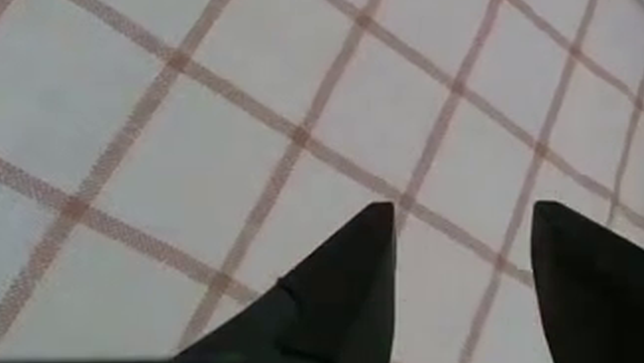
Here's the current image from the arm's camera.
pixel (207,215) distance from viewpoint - 25 cm
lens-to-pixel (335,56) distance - 29 cm
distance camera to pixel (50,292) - 23 cm
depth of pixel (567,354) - 9 cm
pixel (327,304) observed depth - 7 cm
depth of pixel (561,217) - 10 cm
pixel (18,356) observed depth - 22 cm
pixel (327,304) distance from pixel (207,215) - 19 cm
